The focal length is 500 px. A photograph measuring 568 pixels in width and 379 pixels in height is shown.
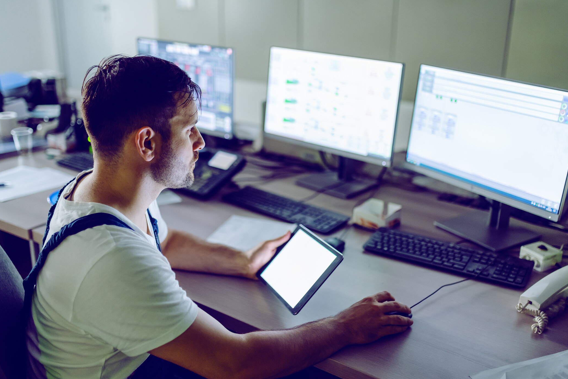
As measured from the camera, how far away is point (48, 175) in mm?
2002

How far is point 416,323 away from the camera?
3.68 ft

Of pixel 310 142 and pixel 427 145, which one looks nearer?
pixel 427 145

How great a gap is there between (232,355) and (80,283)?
305mm

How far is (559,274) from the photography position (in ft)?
3.96

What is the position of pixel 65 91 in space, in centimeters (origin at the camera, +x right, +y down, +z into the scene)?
(-132, -59, 302)

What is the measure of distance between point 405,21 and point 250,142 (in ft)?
2.97

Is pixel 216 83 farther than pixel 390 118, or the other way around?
pixel 216 83

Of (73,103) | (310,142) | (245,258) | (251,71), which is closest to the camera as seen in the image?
(245,258)

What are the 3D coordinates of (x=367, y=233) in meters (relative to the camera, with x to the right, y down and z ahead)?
(0.26, 0.14, 1.57)

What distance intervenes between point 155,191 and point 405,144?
52.6 inches

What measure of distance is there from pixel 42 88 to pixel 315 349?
2.51m

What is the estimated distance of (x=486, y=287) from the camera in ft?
4.16

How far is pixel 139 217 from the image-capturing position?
1.13 metres

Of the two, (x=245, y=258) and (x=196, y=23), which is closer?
(x=245, y=258)

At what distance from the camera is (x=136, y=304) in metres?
0.87

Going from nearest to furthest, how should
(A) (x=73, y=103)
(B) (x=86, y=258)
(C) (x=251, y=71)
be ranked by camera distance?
(B) (x=86, y=258) → (A) (x=73, y=103) → (C) (x=251, y=71)

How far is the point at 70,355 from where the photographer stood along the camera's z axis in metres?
0.97

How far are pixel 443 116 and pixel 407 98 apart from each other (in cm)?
74

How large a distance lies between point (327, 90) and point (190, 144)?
2.76 feet

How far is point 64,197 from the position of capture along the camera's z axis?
3.61 feet

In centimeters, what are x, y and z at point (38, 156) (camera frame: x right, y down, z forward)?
(-111, -15, 226)

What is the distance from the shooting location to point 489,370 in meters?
0.97
